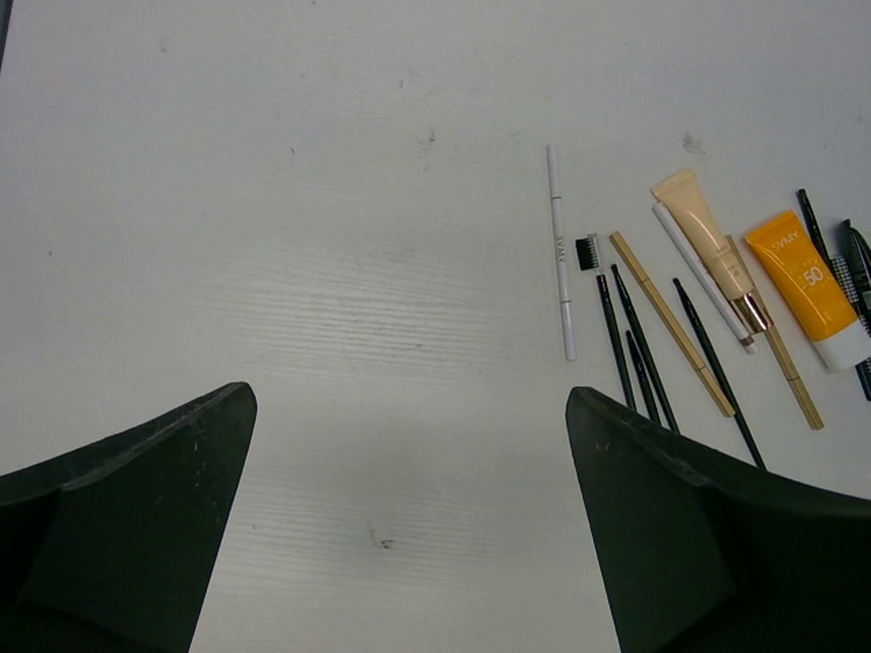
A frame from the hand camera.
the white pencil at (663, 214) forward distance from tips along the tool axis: 22.4 centimeters
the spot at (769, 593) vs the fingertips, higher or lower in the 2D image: lower
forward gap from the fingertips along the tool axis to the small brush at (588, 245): 20.3 centimeters
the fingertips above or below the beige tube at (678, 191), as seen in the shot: below
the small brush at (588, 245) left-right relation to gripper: right
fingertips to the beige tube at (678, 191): 31.0 centimeters
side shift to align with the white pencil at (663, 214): right by 17.0 centimeters
